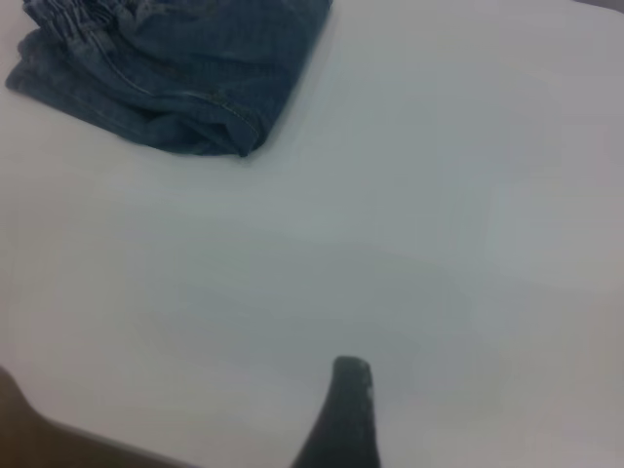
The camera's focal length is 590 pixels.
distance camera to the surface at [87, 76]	21.1 in
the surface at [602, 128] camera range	22.4 in
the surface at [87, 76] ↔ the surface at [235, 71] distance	5.2 in
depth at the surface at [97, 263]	18.6 in
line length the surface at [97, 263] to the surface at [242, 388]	6.1 in
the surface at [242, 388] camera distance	16.7 in
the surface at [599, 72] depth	23.9 in
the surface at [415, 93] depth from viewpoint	22.8 in
